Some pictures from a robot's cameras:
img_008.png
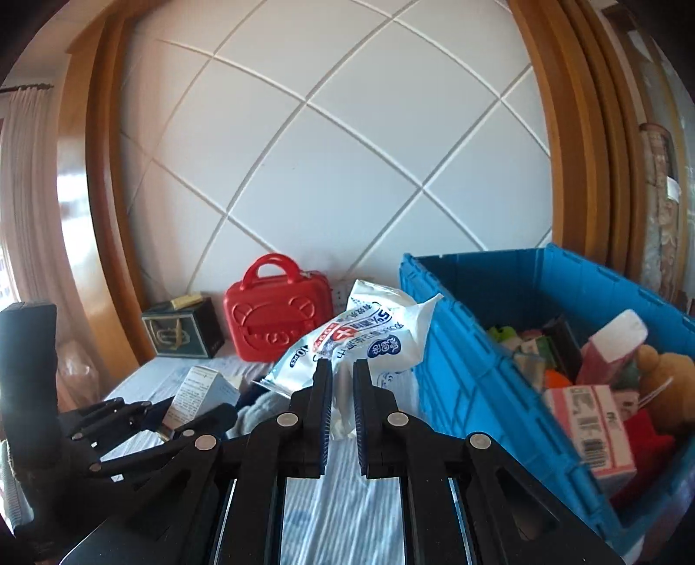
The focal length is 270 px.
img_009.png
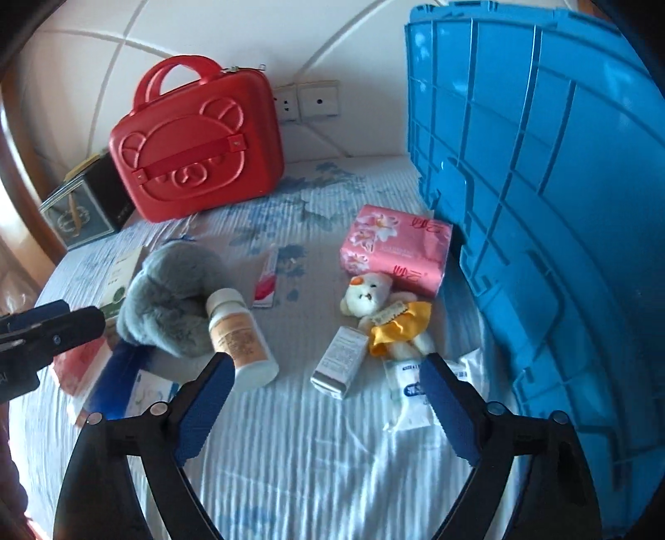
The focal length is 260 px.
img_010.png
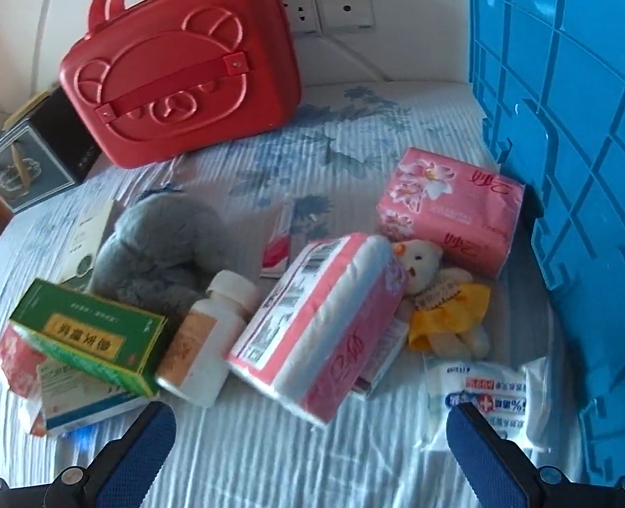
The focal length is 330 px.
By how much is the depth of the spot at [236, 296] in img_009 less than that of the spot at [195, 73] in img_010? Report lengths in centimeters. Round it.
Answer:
9 cm
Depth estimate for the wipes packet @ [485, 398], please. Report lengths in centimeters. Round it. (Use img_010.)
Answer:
18 cm
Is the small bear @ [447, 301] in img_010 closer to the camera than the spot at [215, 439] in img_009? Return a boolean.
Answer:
false
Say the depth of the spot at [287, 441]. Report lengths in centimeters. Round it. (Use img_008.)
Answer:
7 cm
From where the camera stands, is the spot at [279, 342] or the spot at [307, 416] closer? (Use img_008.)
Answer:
the spot at [307, 416]
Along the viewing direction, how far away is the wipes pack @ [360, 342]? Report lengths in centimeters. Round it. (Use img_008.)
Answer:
14 cm
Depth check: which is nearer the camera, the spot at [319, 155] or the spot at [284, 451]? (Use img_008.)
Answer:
the spot at [284, 451]
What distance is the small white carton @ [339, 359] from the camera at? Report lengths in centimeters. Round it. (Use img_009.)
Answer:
20 cm
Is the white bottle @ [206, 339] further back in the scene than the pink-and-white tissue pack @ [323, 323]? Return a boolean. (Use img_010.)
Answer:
true
